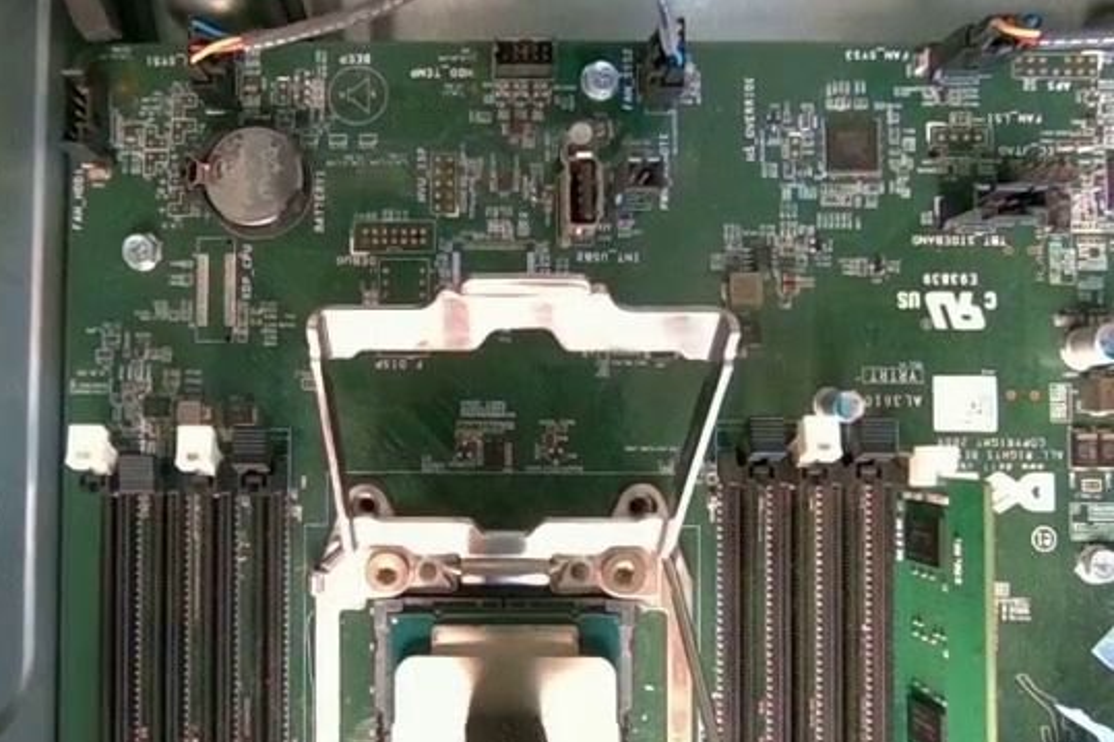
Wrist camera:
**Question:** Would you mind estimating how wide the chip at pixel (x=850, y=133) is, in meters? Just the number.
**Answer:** 0.011

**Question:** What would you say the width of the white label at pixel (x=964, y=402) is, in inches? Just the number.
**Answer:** 0.5

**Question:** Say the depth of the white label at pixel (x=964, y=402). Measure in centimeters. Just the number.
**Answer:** 16.5

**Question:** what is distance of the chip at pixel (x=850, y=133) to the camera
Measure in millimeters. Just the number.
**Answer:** 167

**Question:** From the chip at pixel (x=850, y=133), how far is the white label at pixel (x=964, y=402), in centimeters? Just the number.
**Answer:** 6.0

